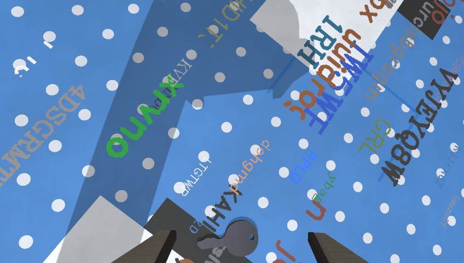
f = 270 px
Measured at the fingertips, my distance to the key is 10.6 cm.
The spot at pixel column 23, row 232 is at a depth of 19.2 cm.
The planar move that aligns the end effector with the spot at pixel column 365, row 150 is 11.2 cm right and 0.7 cm up.
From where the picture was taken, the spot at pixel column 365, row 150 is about 24.6 cm away.
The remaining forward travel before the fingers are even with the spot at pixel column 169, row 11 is 13.9 cm.
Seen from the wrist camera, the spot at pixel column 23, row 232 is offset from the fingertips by 15.5 cm left.
